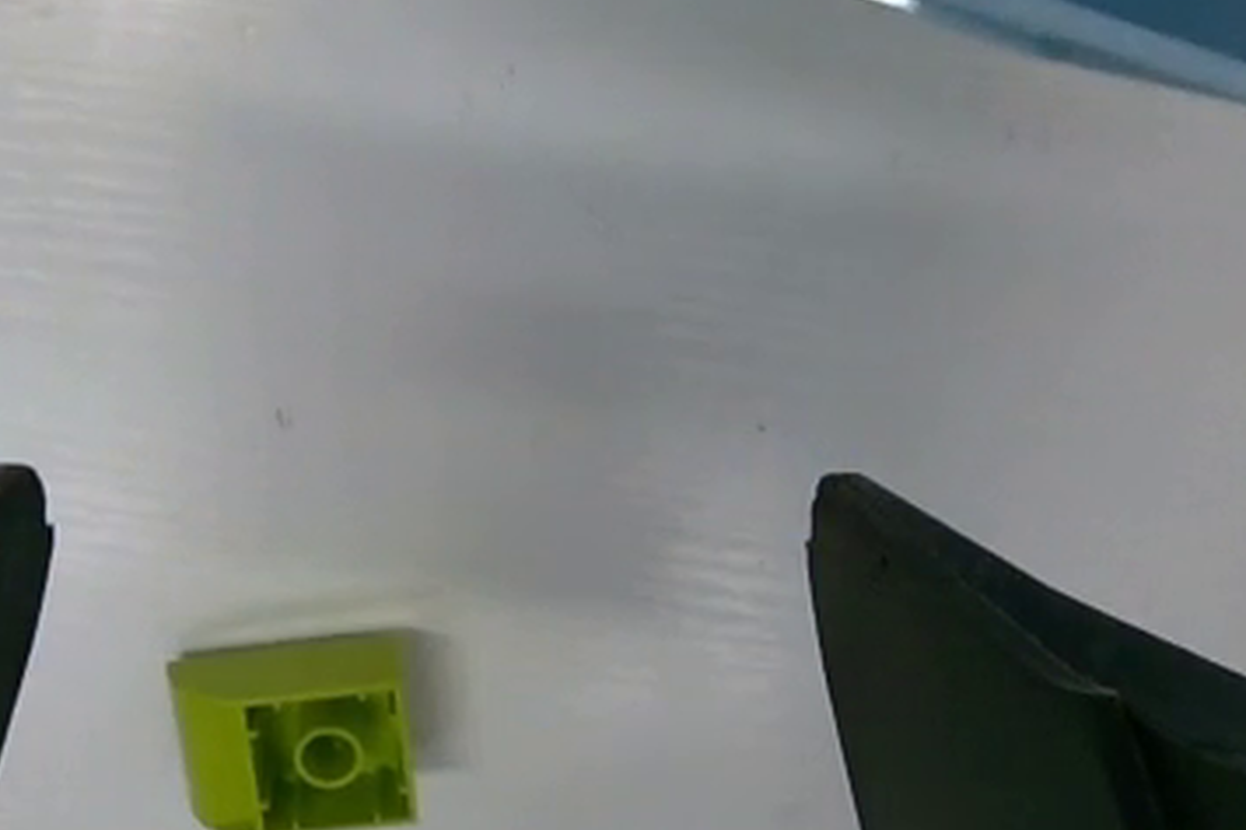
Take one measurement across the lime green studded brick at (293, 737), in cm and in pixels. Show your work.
Physical span ≈ 4.4 cm
Edges: (185, 750), (407, 725)
Span in pixels = sqrt((407 - 185)^2 + (750 - 725)^2) = 223 px
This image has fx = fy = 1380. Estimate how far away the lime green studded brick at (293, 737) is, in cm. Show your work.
Distance from the camera = focal length * physical span / span in pixels = 1380 * 4.4 / 223 = 27.2 cm
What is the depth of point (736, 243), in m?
0.26
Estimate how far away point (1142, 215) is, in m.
0.27
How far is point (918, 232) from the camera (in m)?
0.27
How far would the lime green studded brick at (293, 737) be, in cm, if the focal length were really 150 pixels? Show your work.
Distance from the camera = focal length * physical span / span in pixels = 150 * 4.4 / 223 = 3.0 cm
